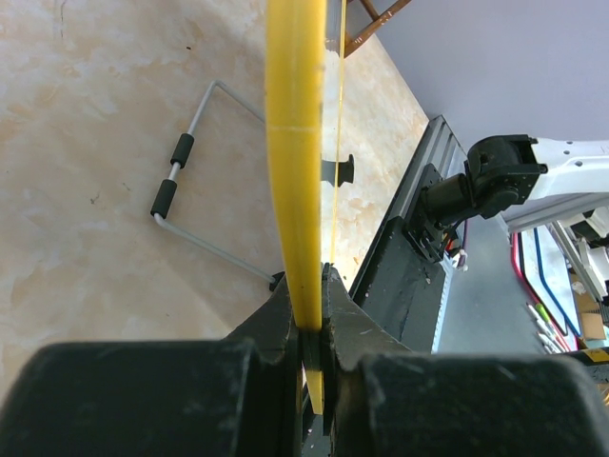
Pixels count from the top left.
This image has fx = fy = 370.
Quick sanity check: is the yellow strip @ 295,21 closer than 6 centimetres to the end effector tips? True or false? false
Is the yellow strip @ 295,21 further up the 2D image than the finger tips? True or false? true
